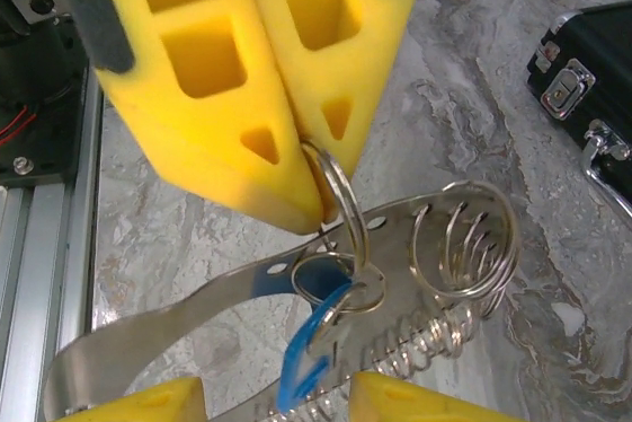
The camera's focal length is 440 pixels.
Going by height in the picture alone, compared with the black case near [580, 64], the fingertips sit lower.
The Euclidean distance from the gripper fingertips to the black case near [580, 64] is 34.9 centimetres.
